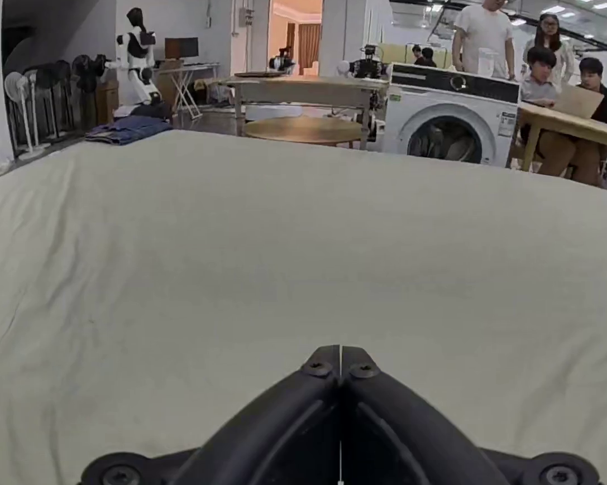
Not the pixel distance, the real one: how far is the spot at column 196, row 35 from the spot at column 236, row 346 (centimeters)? 648.6 cm
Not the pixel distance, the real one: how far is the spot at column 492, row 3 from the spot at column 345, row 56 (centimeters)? 401.2 cm
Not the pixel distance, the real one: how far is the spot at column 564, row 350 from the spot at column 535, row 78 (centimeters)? 238.6 cm
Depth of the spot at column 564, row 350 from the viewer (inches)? 10.2 in
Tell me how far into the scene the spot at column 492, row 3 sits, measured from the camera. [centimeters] 175.4 cm
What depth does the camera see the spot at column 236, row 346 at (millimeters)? 294 mm
